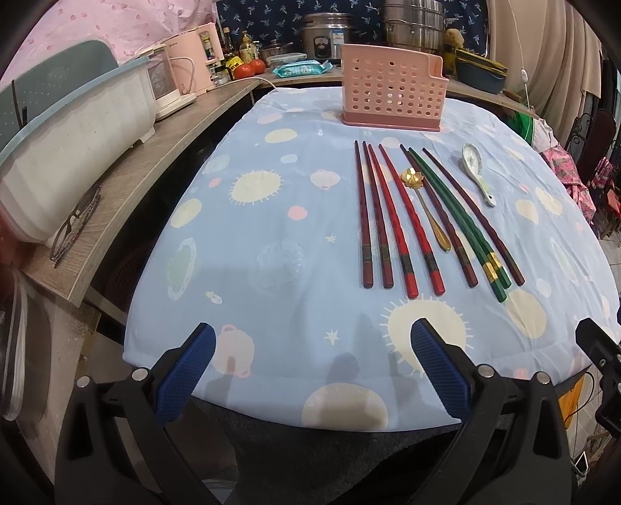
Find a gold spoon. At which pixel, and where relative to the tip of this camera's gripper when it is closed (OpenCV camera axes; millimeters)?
(425, 206), offset (123, -84, 103)

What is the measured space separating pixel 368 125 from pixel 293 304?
0.330m

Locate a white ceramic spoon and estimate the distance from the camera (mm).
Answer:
(477, 171), 268 mm

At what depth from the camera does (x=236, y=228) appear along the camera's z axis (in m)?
0.234

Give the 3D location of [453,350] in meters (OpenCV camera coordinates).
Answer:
(0.057, 0.039, 0.077)

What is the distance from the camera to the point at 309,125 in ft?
1.201

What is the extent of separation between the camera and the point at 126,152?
355 millimetres

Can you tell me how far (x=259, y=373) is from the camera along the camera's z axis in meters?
0.145

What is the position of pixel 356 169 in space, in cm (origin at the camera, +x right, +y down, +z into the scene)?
(5.6, -10.1, 28.0)

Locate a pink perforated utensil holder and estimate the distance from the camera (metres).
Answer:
[392, 91], 0.306 metres

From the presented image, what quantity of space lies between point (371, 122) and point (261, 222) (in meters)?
0.274

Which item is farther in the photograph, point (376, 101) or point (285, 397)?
point (376, 101)

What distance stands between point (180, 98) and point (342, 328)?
71.3 cm

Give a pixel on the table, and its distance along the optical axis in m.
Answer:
[272,272], 0.198 m

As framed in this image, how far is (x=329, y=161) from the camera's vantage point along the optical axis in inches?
11.63

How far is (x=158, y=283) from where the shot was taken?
20.4cm

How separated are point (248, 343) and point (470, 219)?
0.244m

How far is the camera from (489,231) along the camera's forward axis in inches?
7.99

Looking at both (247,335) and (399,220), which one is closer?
(247,335)

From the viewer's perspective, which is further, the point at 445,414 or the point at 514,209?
the point at 514,209

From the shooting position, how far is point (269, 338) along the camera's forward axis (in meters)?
0.161
